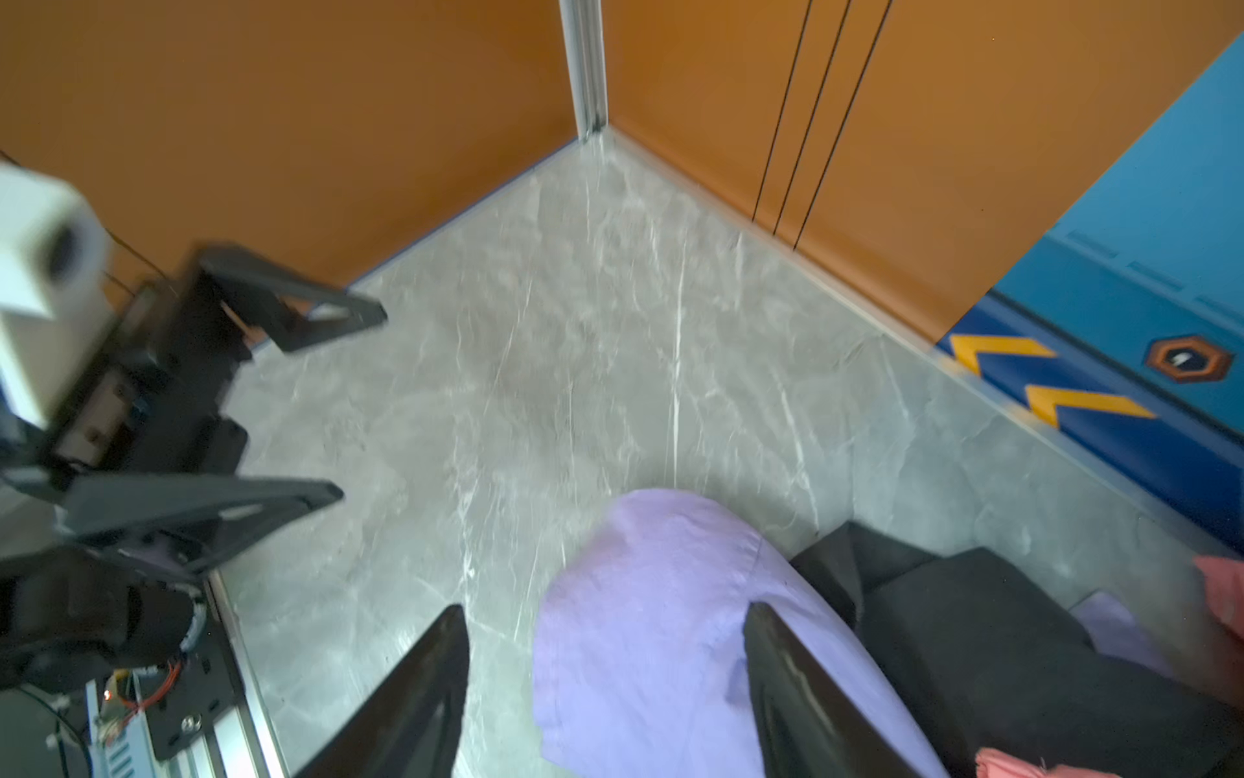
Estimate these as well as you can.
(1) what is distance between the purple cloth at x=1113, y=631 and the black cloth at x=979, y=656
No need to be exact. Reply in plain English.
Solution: Just about 17 centimetres.
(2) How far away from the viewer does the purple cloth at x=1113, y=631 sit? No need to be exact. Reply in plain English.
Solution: The purple cloth at x=1113, y=631 sits about 36 centimetres away.
